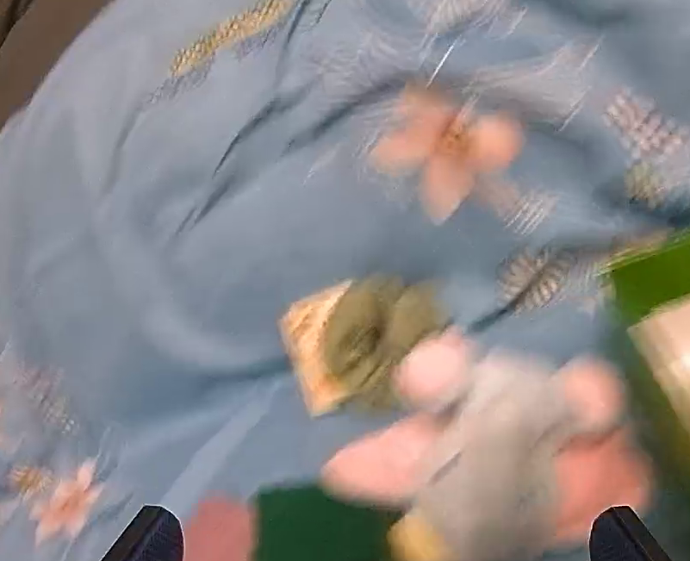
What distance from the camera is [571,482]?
19.2 centimetres

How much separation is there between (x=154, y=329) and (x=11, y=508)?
1.117 ft

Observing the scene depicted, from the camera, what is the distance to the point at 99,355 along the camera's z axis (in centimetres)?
44.6

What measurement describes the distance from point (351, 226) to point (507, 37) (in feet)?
0.516

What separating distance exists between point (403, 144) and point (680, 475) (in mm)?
241

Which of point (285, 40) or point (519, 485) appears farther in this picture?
point (285, 40)

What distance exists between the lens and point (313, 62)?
331mm

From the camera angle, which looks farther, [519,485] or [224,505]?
[224,505]

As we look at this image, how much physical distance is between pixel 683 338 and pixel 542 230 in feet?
0.384

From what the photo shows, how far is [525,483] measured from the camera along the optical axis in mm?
167

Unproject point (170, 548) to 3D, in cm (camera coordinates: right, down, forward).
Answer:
(-3.8, 5.5, 9.8)

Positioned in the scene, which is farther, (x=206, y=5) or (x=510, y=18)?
(x=206, y=5)

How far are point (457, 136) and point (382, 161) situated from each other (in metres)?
0.050

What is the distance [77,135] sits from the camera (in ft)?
1.288

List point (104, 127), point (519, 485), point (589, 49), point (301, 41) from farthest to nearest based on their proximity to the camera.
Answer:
point (104, 127) → point (301, 41) → point (589, 49) → point (519, 485)

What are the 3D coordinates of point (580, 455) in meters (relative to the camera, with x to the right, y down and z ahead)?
(0.099, 0.072, 0.200)

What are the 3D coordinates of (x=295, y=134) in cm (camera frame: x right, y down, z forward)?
(-3.4, -9.9, 35.1)

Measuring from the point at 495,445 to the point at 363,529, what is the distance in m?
0.080

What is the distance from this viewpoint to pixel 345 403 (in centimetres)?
35.2

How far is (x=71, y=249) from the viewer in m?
0.418

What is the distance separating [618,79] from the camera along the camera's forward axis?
277 millimetres

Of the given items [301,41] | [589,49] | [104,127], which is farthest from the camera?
[104,127]

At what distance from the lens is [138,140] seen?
0.377 meters
